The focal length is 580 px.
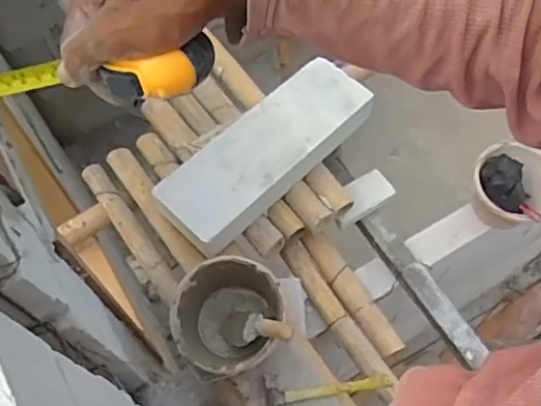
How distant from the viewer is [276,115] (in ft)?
4.67

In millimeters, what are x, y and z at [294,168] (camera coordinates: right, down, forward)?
(62, -87, 1462)

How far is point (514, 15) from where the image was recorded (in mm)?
344

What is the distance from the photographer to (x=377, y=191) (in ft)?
5.04

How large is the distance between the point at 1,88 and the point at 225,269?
2.932 feet

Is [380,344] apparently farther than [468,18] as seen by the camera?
Yes

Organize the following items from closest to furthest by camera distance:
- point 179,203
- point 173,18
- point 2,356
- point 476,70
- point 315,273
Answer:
point 173,18 → point 476,70 → point 2,356 → point 179,203 → point 315,273

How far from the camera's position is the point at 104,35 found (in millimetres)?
333

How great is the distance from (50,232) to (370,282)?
81.3 cm

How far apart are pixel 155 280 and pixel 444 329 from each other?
0.72m

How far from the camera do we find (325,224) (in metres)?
1.48

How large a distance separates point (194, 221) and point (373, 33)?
1.02m

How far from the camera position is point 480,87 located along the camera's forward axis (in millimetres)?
371

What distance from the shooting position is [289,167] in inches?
56.34

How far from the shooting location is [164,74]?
35.3 cm

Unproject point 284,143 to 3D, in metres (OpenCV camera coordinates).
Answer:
(0.035, -0.147, 1.441)

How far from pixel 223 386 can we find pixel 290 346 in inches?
7.61

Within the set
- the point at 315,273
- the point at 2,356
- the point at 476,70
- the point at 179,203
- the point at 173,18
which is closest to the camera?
the point at 173,18

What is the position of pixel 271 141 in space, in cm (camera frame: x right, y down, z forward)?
(0.2, -15.1, 142.8)

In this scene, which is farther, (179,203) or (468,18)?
(179,203)

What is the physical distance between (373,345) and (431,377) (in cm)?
93.3

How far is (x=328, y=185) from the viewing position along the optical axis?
1.46 m
